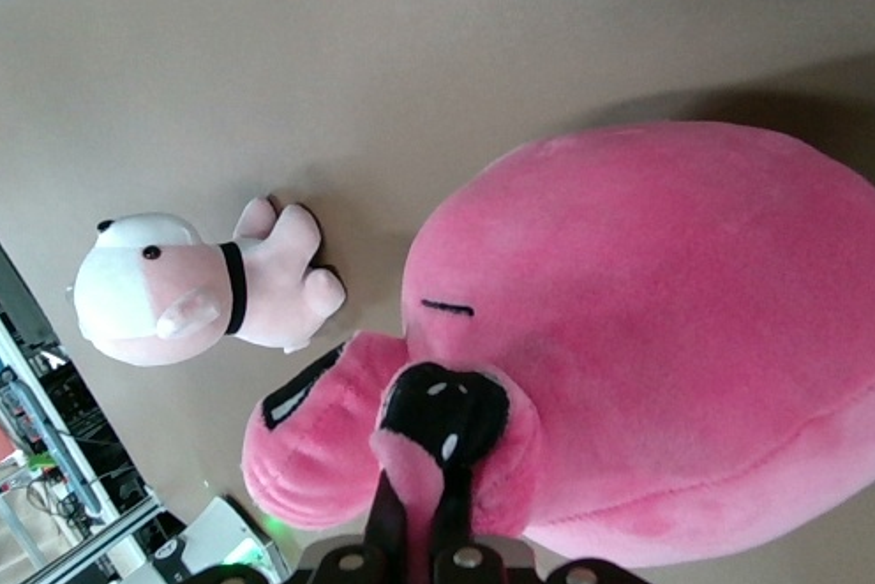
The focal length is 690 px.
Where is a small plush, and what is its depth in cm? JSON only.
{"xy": [194, 292], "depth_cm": 47.1}
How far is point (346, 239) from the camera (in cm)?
52.8
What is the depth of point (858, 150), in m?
0.258
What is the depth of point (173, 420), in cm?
120.7
